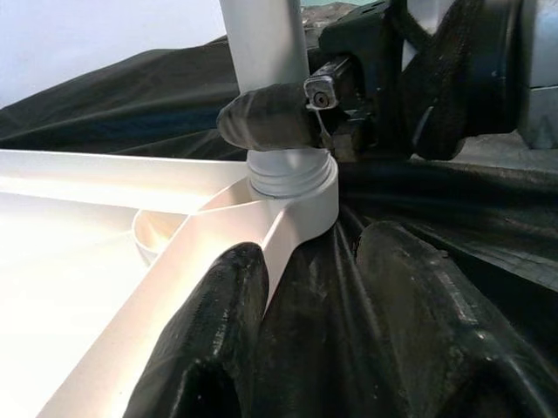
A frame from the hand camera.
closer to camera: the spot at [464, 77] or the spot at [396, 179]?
spot at [464, 77]
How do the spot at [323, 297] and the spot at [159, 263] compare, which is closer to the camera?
spot at [159, 263]
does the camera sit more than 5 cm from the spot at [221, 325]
yes
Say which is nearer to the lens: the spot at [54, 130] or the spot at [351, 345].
spot at [351, 345]
